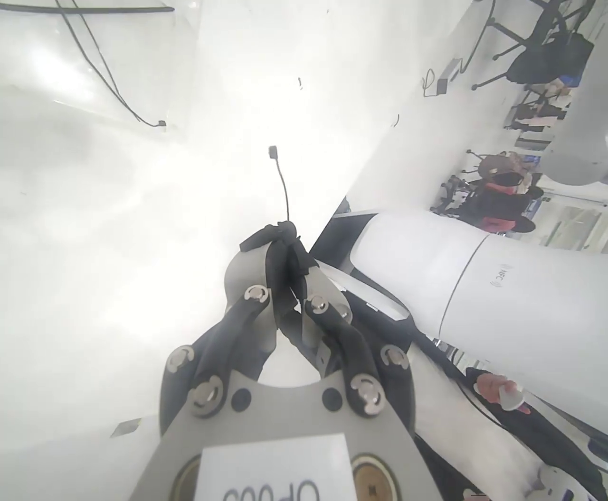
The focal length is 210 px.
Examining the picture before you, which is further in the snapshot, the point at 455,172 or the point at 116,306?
the point at 455,172

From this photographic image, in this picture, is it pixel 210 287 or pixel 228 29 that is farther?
pixel 210 287

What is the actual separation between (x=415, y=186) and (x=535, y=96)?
123.11 inches

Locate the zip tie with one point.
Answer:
[285, 194]

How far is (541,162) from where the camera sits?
3215 mm

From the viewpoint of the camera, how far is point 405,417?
0.197ft

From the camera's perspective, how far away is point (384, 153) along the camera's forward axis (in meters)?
1.791

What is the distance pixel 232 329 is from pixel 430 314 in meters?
0.393

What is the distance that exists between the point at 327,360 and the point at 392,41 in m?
0.457

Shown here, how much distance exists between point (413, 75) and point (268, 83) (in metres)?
0.342

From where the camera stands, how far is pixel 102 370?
0.233m

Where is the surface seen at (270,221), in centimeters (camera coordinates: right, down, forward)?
(-3.2, -4.0, 30.8)

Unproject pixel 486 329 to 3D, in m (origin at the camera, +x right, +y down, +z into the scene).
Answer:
(0.282, 0.116, 0.308)

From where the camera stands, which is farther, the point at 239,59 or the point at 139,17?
the point at 239,59

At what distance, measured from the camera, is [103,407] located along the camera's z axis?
0.251 m

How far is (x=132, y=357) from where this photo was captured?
9.87 inches

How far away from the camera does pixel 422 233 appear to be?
0.394 m

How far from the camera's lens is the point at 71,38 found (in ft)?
0.438
